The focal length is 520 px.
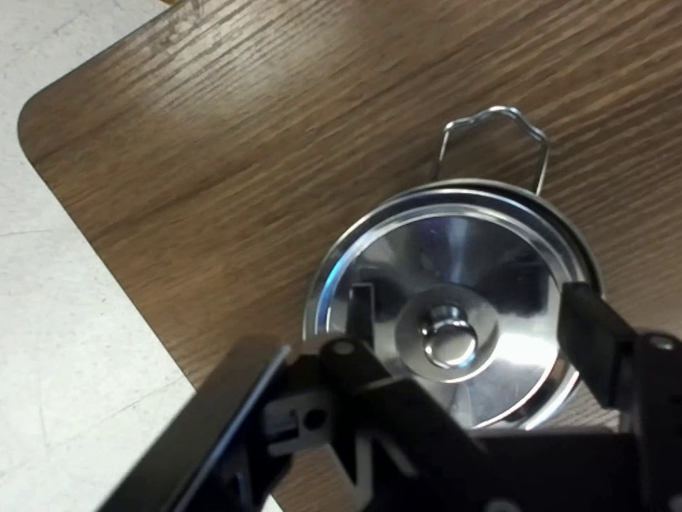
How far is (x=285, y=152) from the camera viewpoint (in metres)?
0.203

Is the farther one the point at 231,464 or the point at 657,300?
the point at 657,300

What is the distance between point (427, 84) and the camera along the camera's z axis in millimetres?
191

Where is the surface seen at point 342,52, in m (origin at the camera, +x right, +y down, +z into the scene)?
(0.001, -0.074, 0.192)

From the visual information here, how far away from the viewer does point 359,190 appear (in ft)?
0.671

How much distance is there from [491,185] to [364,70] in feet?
0.209

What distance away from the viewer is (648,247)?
0.199m

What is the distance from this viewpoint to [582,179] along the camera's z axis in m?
0.195

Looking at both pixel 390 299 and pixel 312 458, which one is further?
pixel 312 458

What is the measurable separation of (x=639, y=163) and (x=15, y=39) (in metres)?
1.016

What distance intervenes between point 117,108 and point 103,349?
0.964 meters

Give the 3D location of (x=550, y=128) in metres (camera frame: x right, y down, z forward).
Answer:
(0.079, -0.048, 0.191)

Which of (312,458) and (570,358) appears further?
(312,458)

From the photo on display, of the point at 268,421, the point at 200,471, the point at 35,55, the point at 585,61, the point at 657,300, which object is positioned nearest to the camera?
the point at 200,471

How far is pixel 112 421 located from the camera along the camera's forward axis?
109.5 centimetres

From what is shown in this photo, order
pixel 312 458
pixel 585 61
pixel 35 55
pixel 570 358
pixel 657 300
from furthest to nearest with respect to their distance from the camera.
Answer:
pixel 35 55 → pixel 312 458 → pixel 657 300 → pixel 585 61 → pixel 570 358

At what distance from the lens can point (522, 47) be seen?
0.606 feet

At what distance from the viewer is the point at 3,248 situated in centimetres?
102.6

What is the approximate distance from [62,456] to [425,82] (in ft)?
3.975

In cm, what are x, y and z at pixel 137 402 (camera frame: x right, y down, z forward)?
(-40.3, 29.3, 108.0)

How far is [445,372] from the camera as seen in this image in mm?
191

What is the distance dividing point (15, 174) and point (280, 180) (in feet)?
3.143
